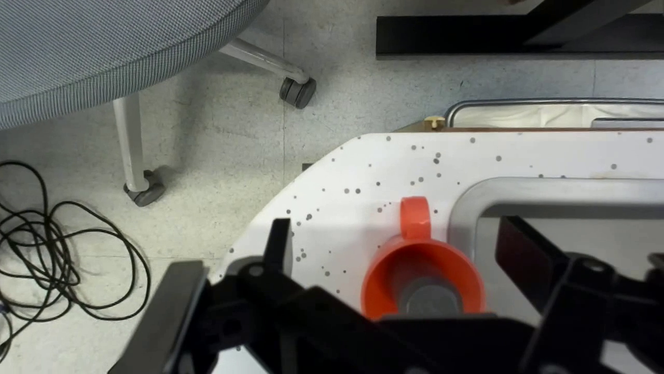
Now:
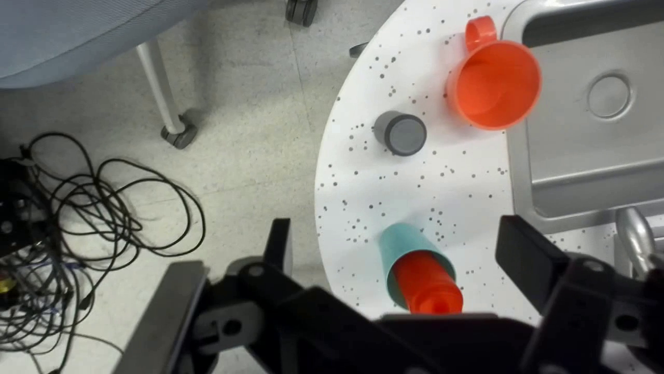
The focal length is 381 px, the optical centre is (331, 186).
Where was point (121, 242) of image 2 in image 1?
[55, 292]
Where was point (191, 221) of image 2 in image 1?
[135, 284]
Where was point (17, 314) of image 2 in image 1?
out of view
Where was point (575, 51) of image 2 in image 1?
[558, 232]
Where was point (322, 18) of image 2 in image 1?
[319, 103]
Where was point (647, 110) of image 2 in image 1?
hidden
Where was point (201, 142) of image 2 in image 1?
[166, 202]
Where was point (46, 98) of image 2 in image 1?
[21, 126]
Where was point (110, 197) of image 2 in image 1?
[56, 241]
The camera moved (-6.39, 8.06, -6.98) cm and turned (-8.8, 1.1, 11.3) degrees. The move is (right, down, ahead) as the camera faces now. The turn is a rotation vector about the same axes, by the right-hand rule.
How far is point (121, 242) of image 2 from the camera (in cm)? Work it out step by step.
Same point in image 1: (55, 292)
Lens distortion: small
With the camera's turn undone = (55, 292) rotated by (8.8, -1.1, -11.3) degrees = (75, 283)
Shift in x = 75 - 121 = -46 px
Pixels from centre = 75 - 331 = -256 px
Depth = (focal length · move right - pixels from centre · move ahead) / shift = (381 · (-6.39) - (-256) · (-6.98)) / (-46) = (-2434.59 - 1786.88) / (-46) = -4221.47 / (-46) = 91.8 cm
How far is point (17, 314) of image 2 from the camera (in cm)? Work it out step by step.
Same point in image 1: out of view, so can't triangulate
Depth ≈ 96.8 cm
